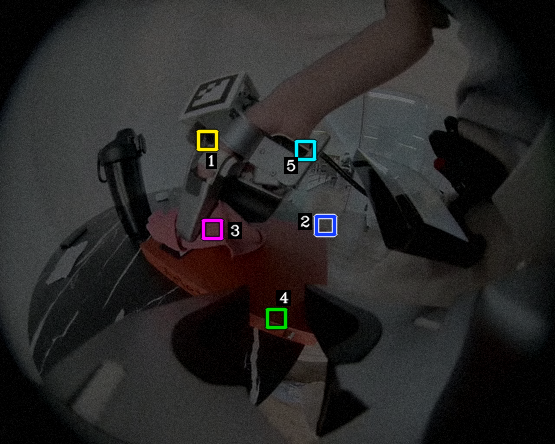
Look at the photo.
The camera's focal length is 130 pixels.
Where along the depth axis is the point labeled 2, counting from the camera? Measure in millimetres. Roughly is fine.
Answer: 1834 millimeters
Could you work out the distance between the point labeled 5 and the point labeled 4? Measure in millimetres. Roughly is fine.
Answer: 157 millimeters
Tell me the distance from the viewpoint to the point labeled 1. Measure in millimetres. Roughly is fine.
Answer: 122 millimeters
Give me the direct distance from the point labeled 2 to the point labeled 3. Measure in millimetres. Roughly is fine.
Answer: 1863 millimeters
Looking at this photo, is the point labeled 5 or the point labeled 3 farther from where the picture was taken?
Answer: The point labeled 3
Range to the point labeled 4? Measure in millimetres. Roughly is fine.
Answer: 90 millimeters
